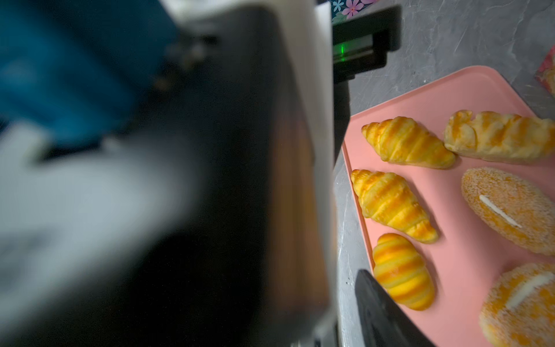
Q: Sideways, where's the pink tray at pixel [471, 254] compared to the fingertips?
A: 24.6cm to the right.
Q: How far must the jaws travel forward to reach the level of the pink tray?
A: 12.1cm.
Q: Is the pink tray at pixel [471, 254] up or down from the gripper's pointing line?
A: Down.
